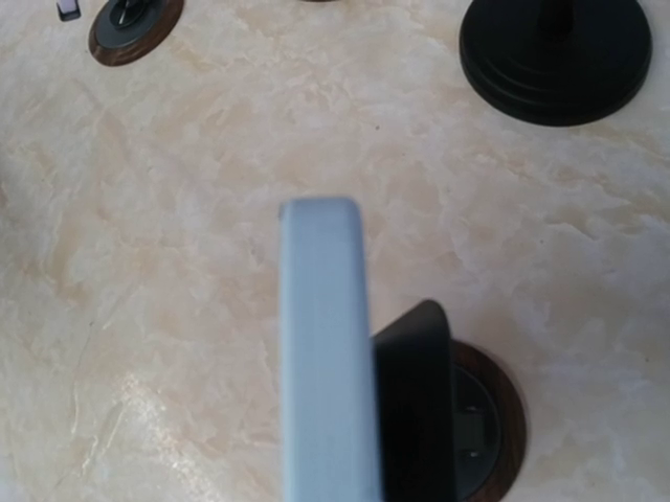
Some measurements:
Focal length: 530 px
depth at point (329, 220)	7.7 cm
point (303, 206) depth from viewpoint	7.9 cm
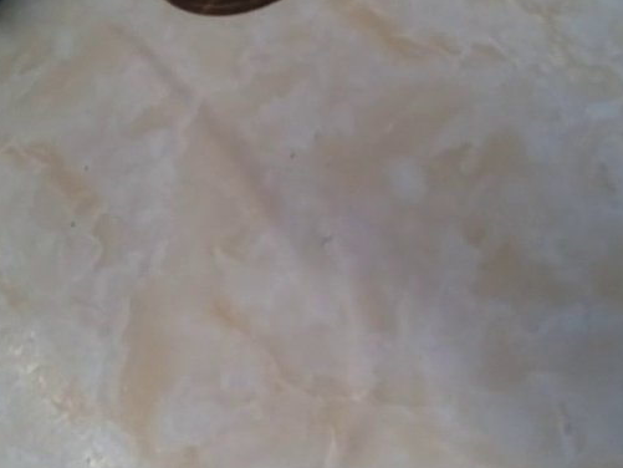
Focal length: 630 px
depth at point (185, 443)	22.7 cm
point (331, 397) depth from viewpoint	22.2 cm
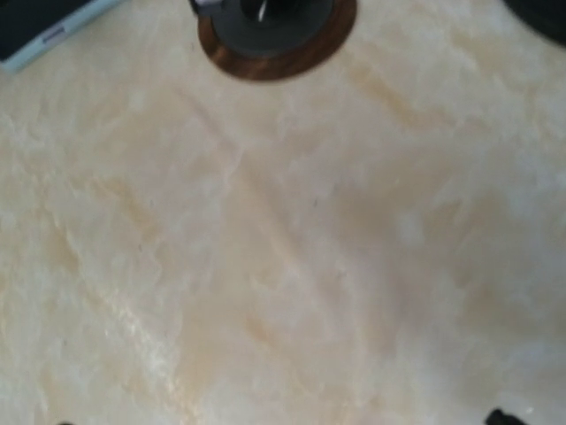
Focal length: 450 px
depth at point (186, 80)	25.5 cm
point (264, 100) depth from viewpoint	23.8 cm
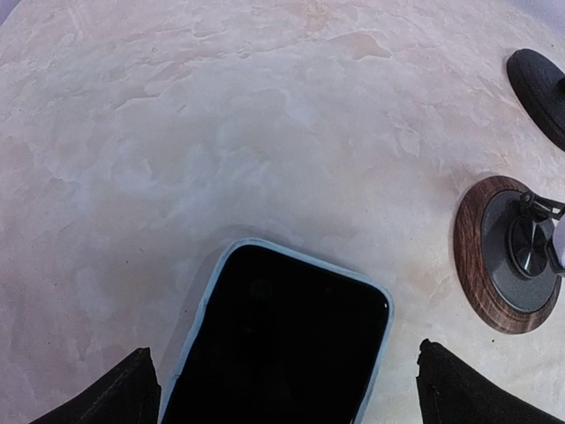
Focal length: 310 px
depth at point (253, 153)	15.0 cm
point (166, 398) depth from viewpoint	10.0 cm
